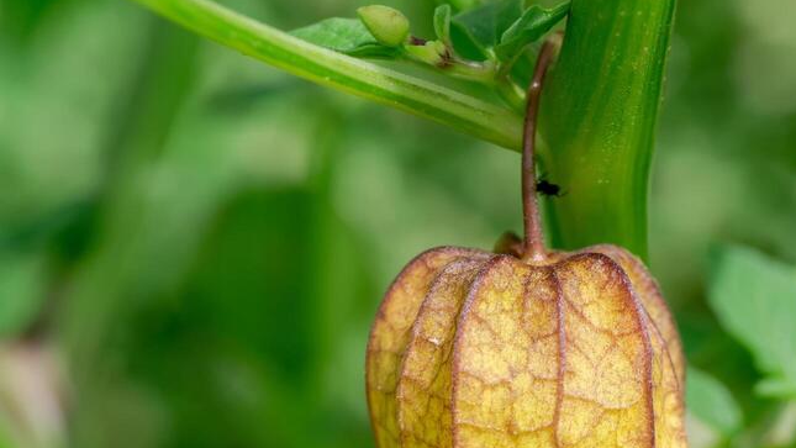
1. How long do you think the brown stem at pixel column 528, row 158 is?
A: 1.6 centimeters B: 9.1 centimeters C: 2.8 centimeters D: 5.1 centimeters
A
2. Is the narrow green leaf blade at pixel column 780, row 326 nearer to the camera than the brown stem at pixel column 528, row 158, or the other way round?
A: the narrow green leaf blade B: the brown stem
B
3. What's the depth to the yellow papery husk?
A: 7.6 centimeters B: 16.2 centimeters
B
